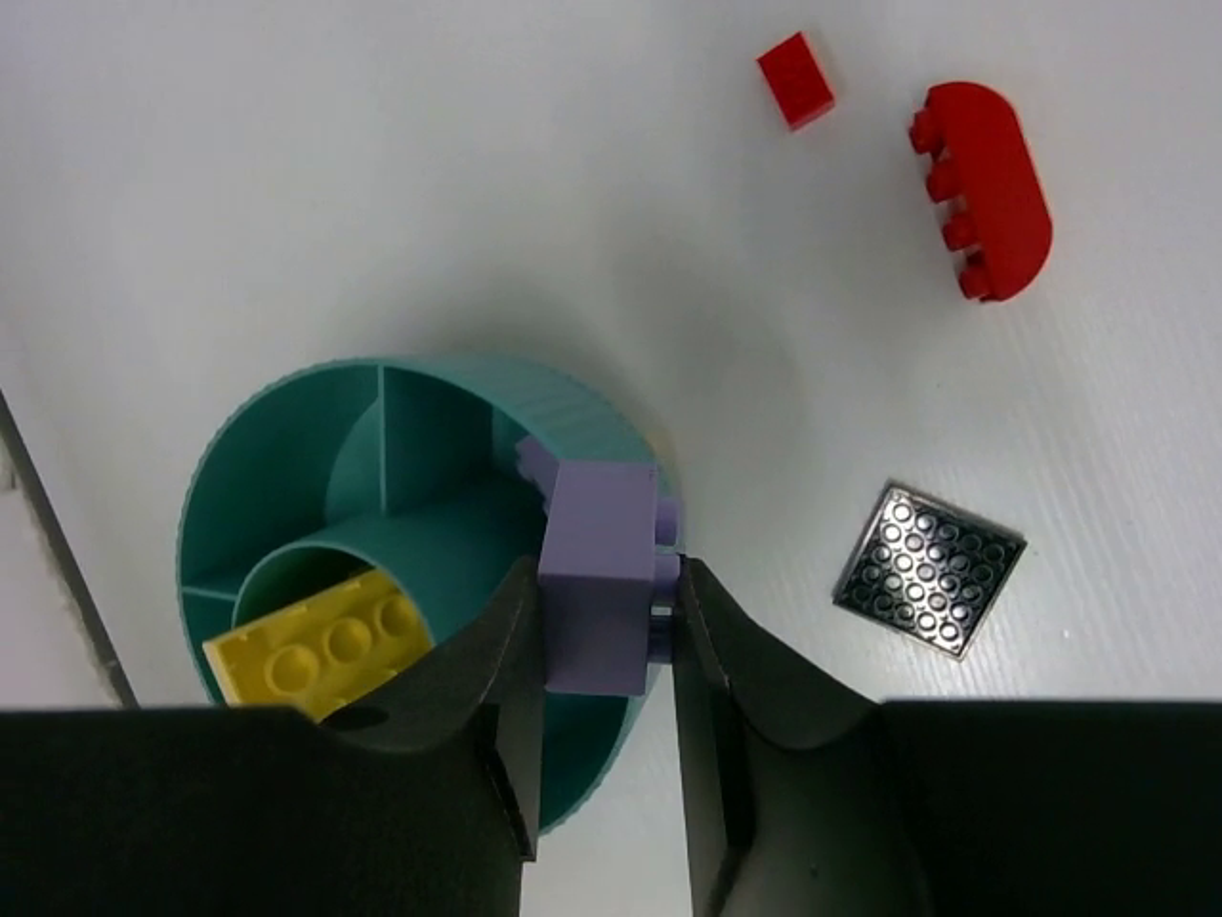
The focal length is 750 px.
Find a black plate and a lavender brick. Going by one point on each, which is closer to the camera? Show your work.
Black plate: at (930, 570), depth: about 25.9 cm
Lavender brick: at (596, 554), depth: about 13.0 cm
Compare the depths: 13.0 < 25.9
Answer: lavender brick
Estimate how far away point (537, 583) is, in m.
0.129
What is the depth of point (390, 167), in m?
0.288
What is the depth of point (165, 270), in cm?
32.4
